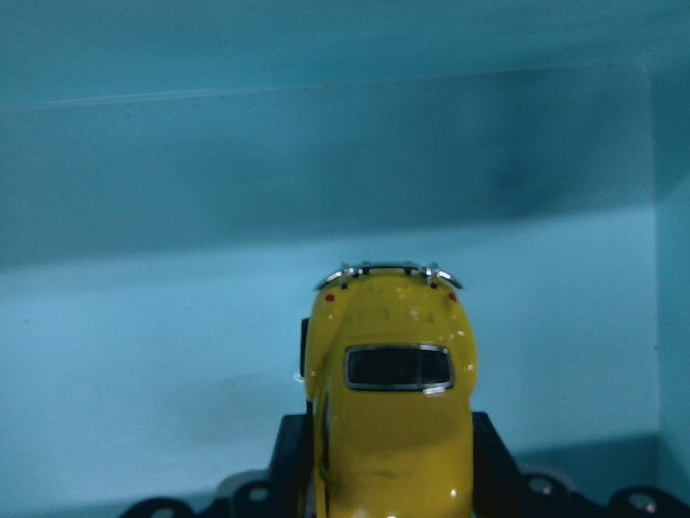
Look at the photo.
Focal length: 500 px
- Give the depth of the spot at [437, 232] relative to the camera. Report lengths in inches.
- 7.7 in
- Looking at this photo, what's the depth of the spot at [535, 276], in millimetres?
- 197 mm
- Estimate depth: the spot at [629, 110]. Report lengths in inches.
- 7.6 in
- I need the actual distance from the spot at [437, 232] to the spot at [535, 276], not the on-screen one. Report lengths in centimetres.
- 4.2 cm
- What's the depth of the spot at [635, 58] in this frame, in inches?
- 7.5 in
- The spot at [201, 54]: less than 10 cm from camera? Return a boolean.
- False
